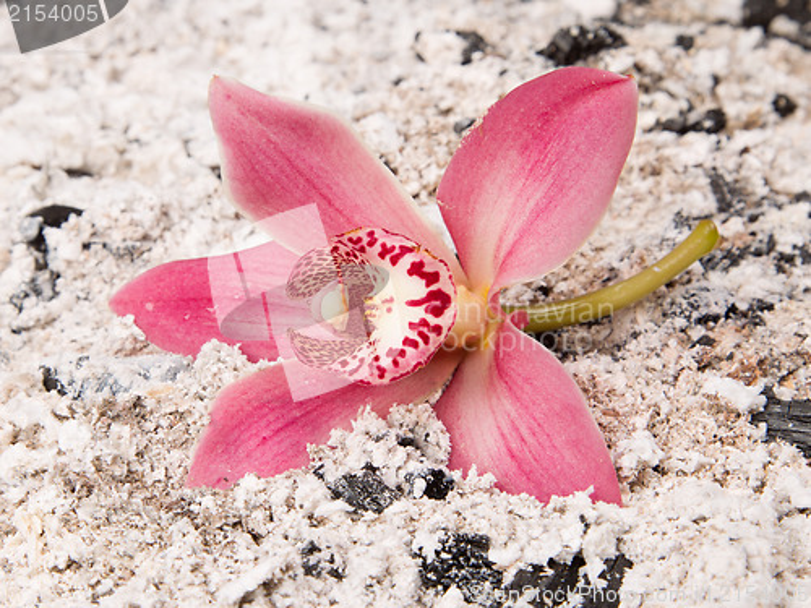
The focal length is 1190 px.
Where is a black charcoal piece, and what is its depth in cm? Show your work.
Pixel: (581, 44)
Opposite edges: (537, 52), (620, 36)
Span in pixels = √((620 − 537)² + (52 − 36)²) = 85 px
Real span ≈ 1.7 cm
Depth = focal length × real span / span in pixels = 1190 × 1.7 / 85 = 23.8 cm
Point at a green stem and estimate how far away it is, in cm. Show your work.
Pixel: (622, 289)
Opposite edges: (527, 331), (717, 240)
Span in pixels = √((717 − 527)² + (331 − 240)²) = 211 px
Real span ≈ 3.3 cm
Depth = focal length × real span / span in pixels = 1190 × 3.3 / 211 = 18.6 cm
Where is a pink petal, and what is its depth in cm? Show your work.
Pixel: (291, 422)
Opposite edges: (190, 467), (456, 363)
Span in pixels = √((456 − 190)² + (467 − 363)²) = 286 px
Real span ≈ 4.2 cm
Depth = focal length × real span / span in pixels = 1190 × 4.2 / 286 = 17.5 cm
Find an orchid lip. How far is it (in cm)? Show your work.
Pixel: (372, 305)
Opposite edges: (287, 328), (456, 295)
Span in pixels = √((456 − 287)² + (328 − 295)²) = 172 px
Real span ≈ 2.5 cm
Depth = focal length × real span / span in pixels = 1190 × 2.5 / 172 = 17.3 cm
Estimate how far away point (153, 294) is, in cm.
18.9
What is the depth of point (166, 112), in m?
0.247
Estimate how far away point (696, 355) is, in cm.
19.0
